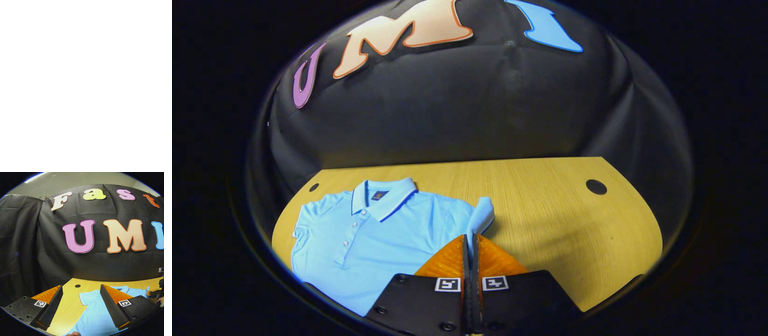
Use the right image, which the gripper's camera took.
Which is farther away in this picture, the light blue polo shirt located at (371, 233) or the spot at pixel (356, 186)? I think the spot at pixel (356, 186).
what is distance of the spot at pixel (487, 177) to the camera Estimated at 31 centimetres.
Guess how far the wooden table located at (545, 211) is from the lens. The depth is 22 centimetres.
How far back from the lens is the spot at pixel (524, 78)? It's about 24 centimetres away.
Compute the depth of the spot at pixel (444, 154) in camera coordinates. I'd estimate 36 centimetres.
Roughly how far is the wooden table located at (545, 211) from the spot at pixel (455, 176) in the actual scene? Best guess: 20 centimetres.
